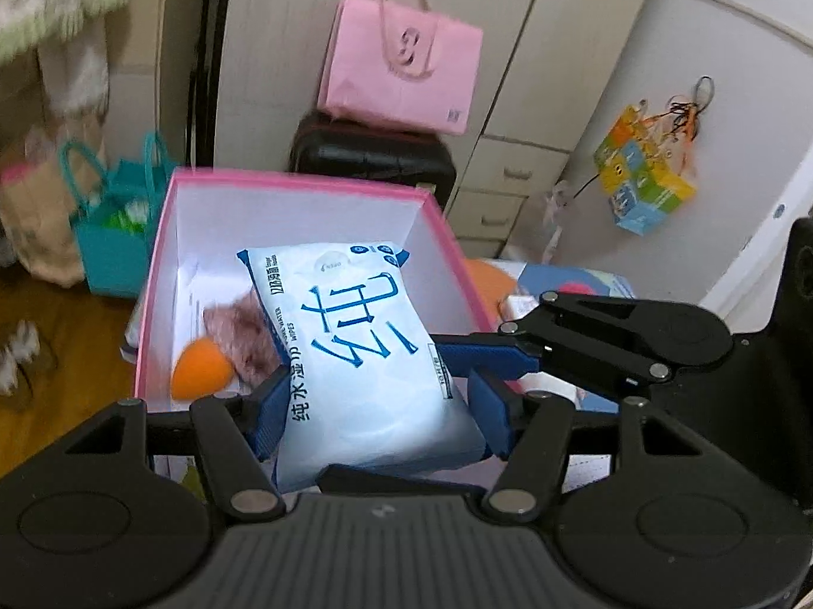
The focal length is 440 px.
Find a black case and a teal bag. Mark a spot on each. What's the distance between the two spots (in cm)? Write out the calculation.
Black case: at (376, 158), depth ≈ 89.1 cm
Teal bag: at (110, 238), depth ≈ 77.7 cm
Difference in the image plane ≈ 56.6 cm
Depth difference = 89.1 - 77.7 = 11.4 cm
Total distance = sqrt(difference in the image plane^2 + depth difference^2) = sqrt(56.6^2 + 11.4^2) = 57.7 cm
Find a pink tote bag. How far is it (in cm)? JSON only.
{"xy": [399, 66], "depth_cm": 85.0}
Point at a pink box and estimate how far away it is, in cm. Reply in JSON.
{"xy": [293, 185], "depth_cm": 32.3}
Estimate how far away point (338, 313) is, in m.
0.165
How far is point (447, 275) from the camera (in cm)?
32.1
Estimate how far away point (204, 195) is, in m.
0.307
